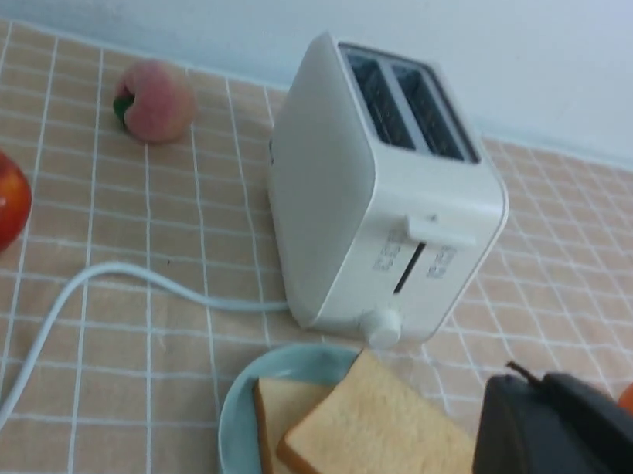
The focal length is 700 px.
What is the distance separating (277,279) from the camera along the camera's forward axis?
620mm

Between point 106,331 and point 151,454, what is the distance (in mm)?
102

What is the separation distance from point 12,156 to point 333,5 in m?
0.393

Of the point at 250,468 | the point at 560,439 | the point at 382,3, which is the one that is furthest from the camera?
the point at 382,3

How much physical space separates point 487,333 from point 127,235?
1.128ft

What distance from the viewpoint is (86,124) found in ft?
2.200

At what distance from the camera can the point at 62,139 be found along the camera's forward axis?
0.639m

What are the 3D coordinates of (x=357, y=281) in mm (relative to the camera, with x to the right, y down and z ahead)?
(29, 32, 507)

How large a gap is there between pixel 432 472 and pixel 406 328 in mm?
118

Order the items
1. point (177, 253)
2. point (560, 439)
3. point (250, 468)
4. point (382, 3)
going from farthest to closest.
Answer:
1. point (382, 3)
2. point (177, 253)
3. point (250, 468)
4. point (560, 439)

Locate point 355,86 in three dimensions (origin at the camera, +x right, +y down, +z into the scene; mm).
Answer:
(29, -116, 541)

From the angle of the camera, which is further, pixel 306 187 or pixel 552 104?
pixel 552 104

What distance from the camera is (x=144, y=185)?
640 mm

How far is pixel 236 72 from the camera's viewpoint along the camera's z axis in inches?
33.20

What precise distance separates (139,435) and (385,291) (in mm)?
203

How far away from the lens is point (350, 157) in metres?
0.489

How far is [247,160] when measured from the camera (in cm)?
74.4

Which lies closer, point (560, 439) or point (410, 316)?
point (560, 439)

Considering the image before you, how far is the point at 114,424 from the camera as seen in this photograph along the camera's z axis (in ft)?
1.483

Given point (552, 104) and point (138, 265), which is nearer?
point (138, 265)

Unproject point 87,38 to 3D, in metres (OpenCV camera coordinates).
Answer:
(-0.257, -0.224, 0.773)

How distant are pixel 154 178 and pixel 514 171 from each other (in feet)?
1.664

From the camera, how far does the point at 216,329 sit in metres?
0.549
